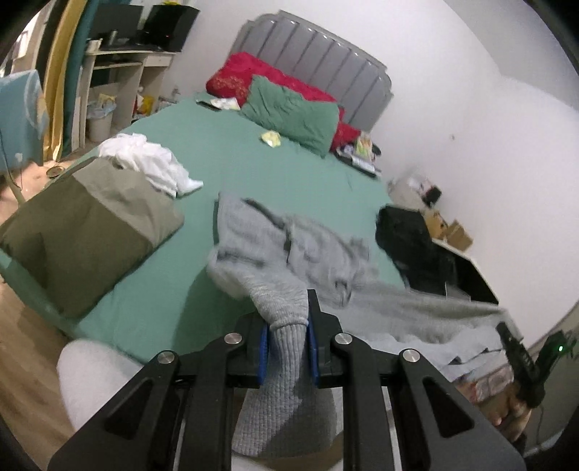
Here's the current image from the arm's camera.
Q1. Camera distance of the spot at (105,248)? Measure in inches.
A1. Approximately 10.4 inches.

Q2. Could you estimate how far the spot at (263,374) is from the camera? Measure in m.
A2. Approximately 0.066 meters.

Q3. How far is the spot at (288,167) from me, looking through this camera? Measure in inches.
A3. Approximately 35.9 inches.

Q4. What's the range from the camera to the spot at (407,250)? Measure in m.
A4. Approximately 0.750 meters.

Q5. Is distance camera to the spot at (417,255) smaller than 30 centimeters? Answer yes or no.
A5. No.

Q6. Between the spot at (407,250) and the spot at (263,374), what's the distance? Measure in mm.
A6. Approximately 825 millimeters.

